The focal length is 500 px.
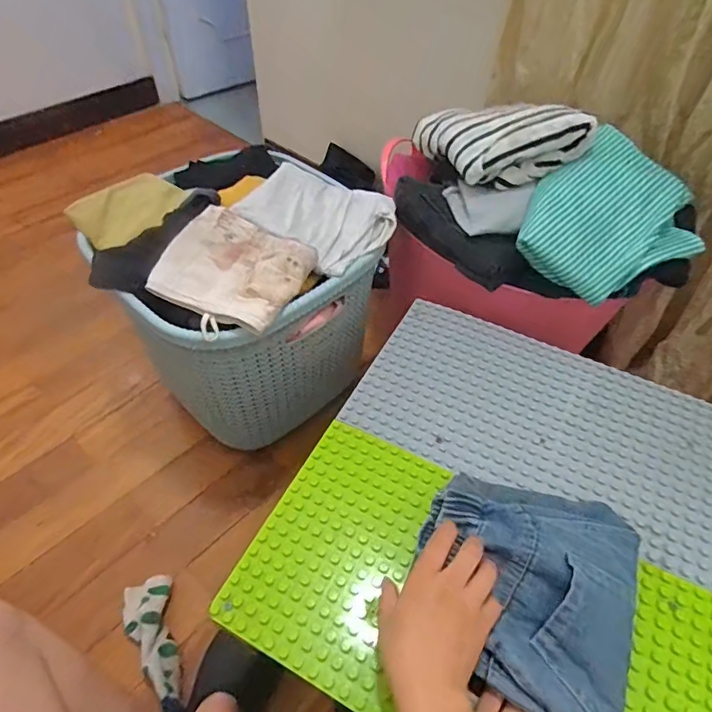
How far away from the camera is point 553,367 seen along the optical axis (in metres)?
0.69

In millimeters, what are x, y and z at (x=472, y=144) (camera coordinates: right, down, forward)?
(164, -296, 704)

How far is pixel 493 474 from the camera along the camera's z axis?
0.58 m

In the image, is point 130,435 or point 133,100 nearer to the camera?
point 130,435

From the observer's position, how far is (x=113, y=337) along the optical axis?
1101mm

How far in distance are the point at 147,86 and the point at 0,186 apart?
621mm

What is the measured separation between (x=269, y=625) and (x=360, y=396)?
0.28 metres

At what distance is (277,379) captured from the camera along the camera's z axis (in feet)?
2.55

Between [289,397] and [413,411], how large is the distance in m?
0.27

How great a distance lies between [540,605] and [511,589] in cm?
2.8

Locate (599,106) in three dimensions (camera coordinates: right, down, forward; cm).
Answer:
(39.2, -40.1, 80.9)

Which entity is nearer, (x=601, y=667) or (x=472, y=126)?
(x=601, y=667)

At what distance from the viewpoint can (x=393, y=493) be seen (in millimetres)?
565

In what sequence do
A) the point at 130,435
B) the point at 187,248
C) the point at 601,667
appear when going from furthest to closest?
the point at 130,435 → the point at 187,248 → the point at 601,667

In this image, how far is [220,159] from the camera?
878 millimetres

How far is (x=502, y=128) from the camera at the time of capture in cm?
70.0

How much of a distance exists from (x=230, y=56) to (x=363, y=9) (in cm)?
91.7

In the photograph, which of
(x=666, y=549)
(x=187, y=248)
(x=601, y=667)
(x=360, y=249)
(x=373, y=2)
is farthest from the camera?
(x=373, y=2)

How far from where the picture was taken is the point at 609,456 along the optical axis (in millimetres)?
600

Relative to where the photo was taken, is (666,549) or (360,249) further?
(360,249)

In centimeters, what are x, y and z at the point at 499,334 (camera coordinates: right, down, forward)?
(20.8, -3.1, 72.9)

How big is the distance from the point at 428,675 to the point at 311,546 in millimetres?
185

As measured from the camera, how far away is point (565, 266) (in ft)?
2.17
